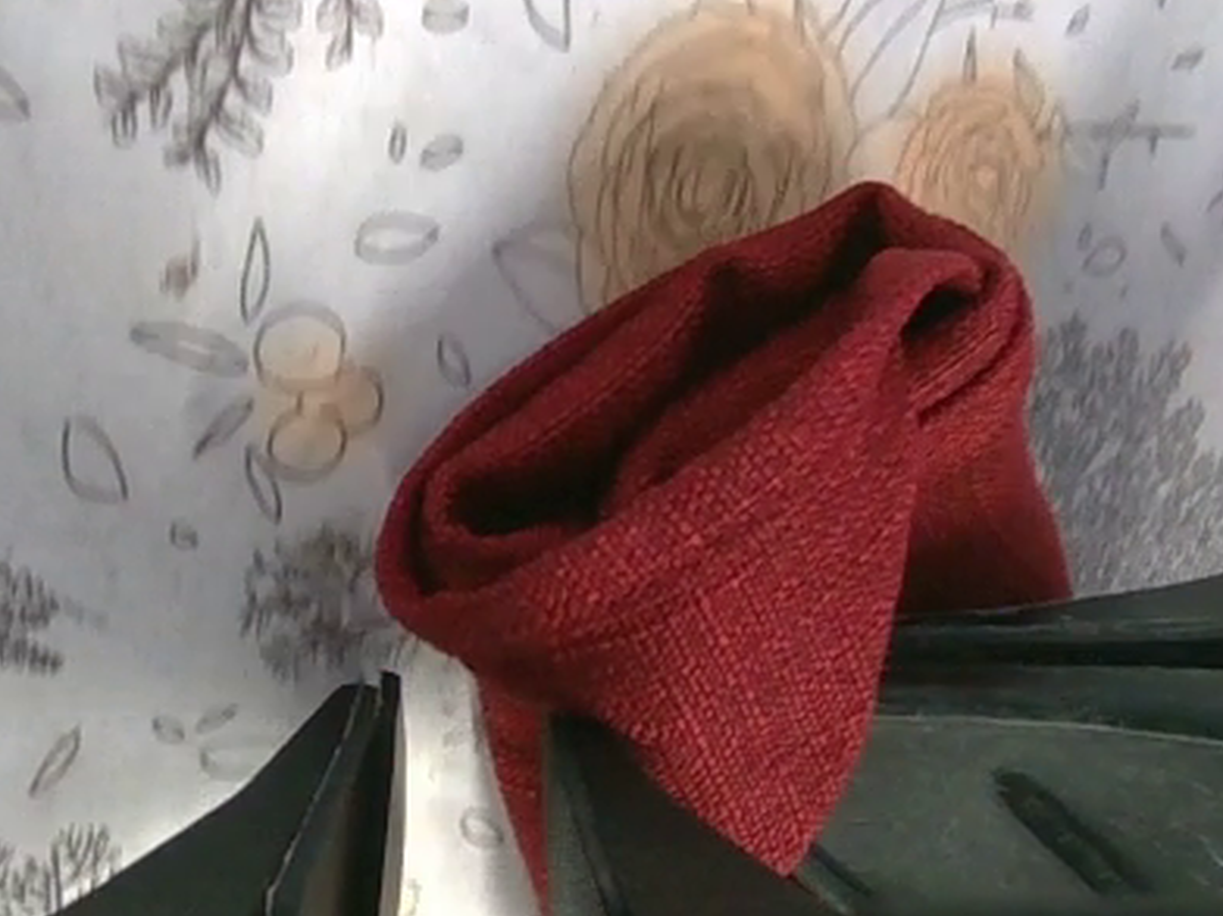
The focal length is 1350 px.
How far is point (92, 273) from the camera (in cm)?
11.9
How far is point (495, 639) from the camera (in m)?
0.123
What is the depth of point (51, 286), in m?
0.117
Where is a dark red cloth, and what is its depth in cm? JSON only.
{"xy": [733, 483], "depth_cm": 12.1}
